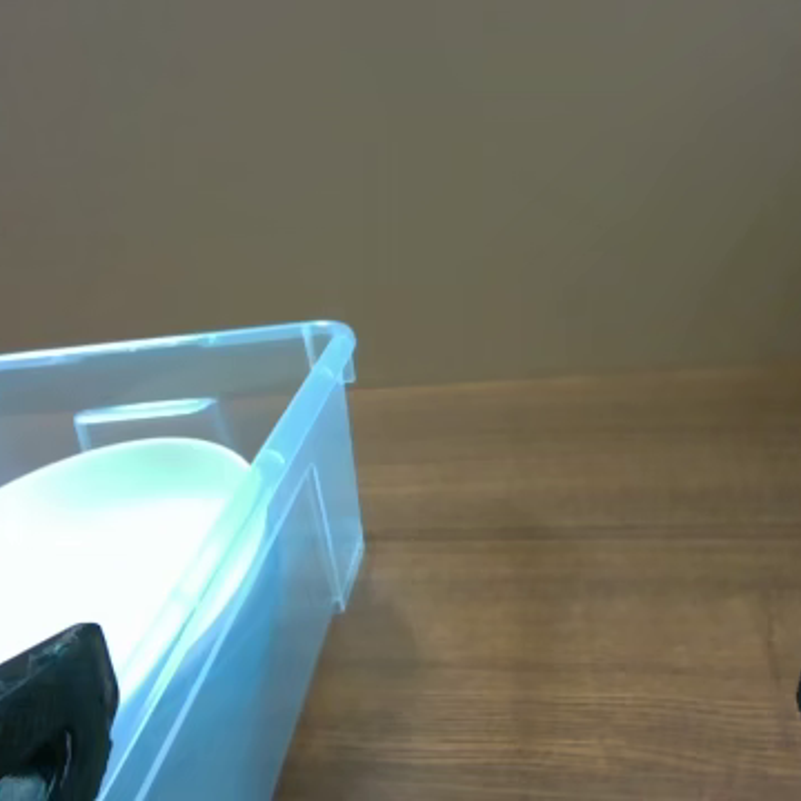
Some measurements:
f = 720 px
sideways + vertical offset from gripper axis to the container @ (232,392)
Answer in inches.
Left: 5.6 in; down: 3.9 in
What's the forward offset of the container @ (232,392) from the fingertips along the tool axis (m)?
0.306 m
